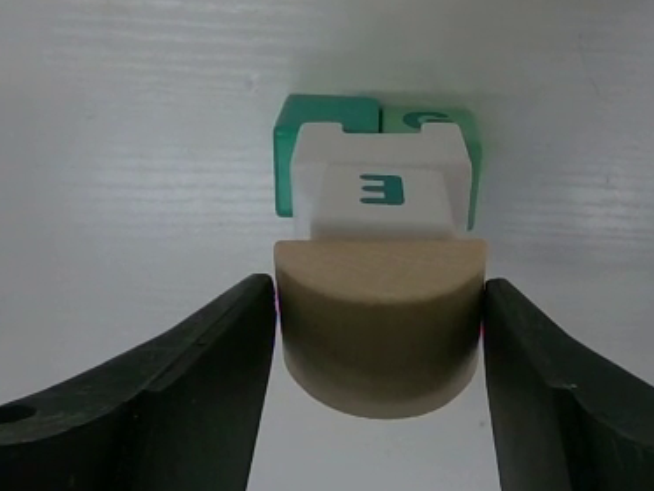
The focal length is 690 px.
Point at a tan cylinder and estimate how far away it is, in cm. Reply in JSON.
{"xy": [381, 314], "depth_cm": 13.1}
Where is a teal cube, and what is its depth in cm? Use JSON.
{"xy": [358, 113], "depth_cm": 21.1}
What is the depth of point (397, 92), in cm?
22.0
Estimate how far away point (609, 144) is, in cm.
23.0
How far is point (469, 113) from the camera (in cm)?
22.3
